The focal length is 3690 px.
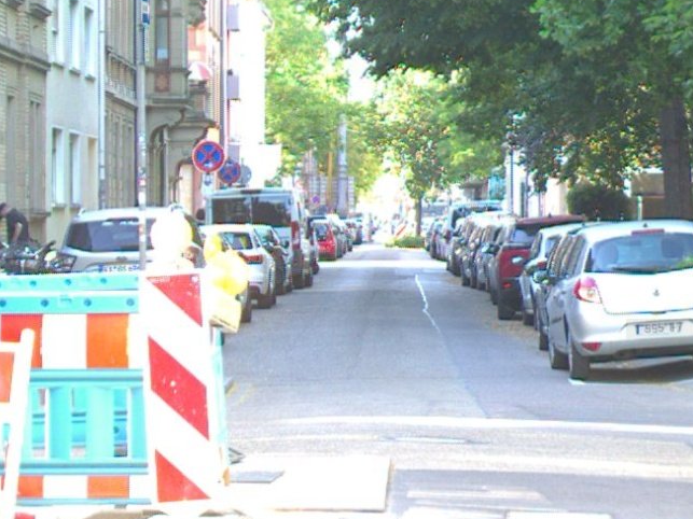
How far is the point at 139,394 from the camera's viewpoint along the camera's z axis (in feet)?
55.7

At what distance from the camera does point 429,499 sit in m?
18.7

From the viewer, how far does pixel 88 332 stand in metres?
17.0

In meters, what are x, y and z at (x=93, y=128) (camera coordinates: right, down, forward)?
(-4.90, -2.52, 71.56)

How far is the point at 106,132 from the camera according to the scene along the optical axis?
75247 mm

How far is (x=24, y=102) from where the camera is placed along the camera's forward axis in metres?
60.7

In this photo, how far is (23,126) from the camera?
194 ft

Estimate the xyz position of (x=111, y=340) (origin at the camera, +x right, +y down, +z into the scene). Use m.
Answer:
(-1.07, 0.37, 16.97)

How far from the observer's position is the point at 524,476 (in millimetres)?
20049

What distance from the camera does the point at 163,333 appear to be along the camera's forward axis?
16945 millimetres

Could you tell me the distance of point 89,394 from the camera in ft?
55.8

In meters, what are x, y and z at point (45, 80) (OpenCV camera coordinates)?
(-5.10, -3.02, 62.79)
